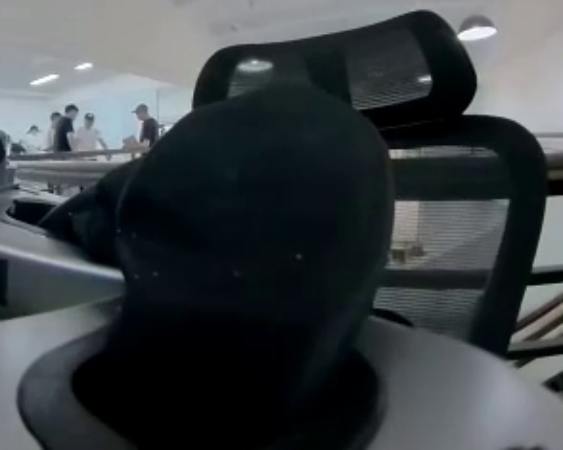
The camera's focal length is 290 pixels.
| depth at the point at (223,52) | 14.4 inches |
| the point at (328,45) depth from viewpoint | 14.7 inches |
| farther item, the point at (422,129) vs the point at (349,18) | the point at (349,18) |
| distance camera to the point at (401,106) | 12.9 inches |
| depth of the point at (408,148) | 14.0 inches |
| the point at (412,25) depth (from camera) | 11.7 inches |
